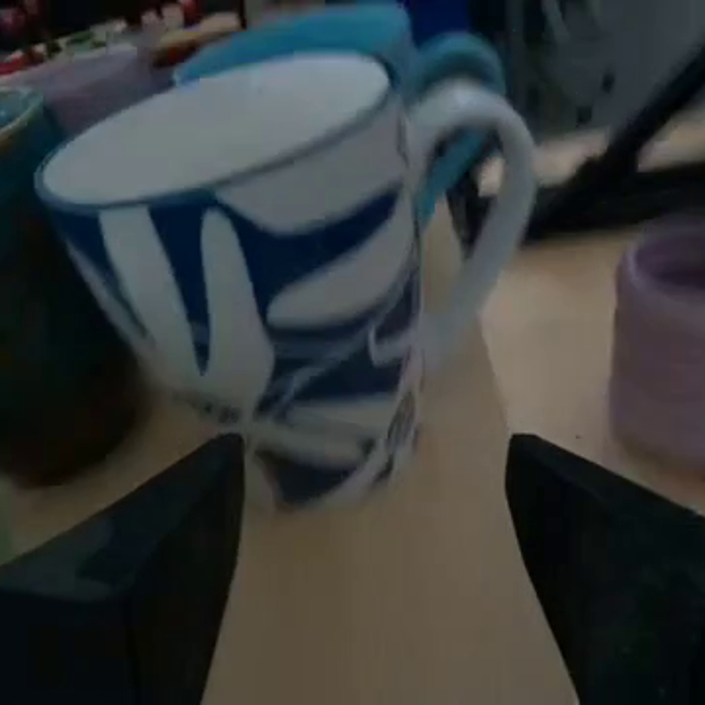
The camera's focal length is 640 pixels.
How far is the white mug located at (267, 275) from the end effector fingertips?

roughly 4.4 cm

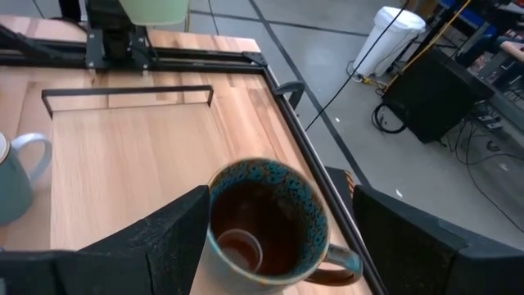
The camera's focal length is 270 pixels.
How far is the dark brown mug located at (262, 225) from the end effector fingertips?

roughly 17.5 cm

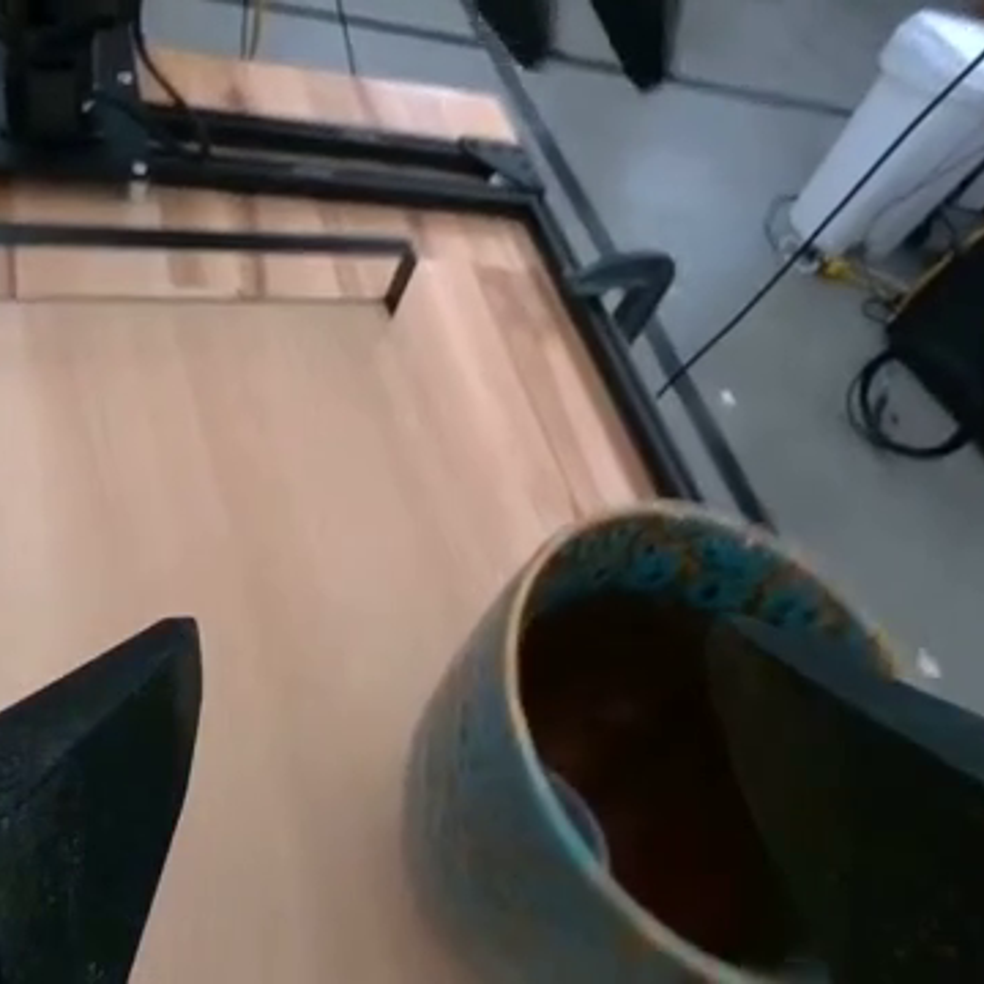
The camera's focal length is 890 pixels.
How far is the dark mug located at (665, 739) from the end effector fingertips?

roughly 14.9 cm

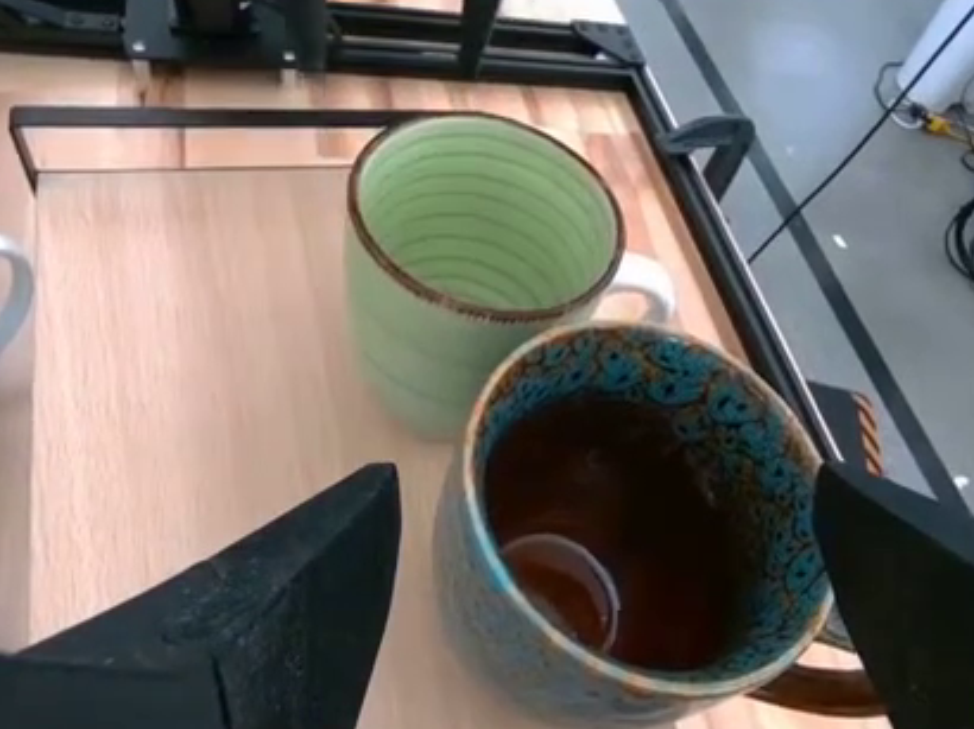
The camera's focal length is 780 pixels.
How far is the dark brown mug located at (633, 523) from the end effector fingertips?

roughly 16.3 cm

